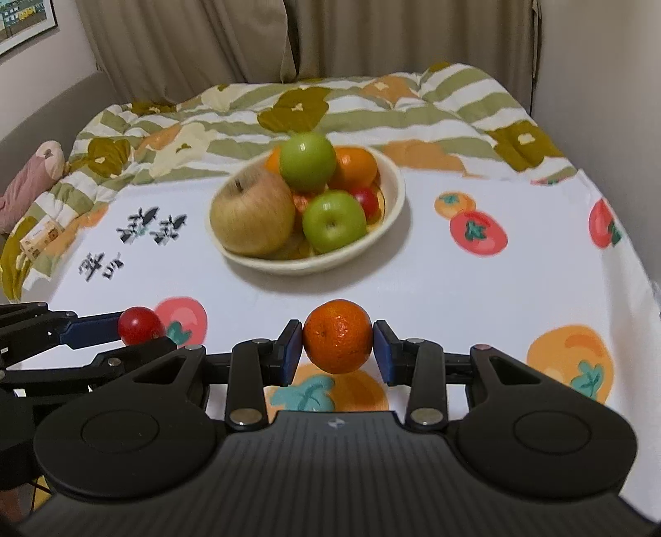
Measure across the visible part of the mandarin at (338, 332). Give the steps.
Physical size ≈ 3.5 cm
Edges: (338, 299), (338, 374)
Size in the image = 374 - 299 = 75 px
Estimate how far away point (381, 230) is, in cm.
24.4
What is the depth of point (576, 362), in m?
0.173
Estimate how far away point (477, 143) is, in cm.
65.4
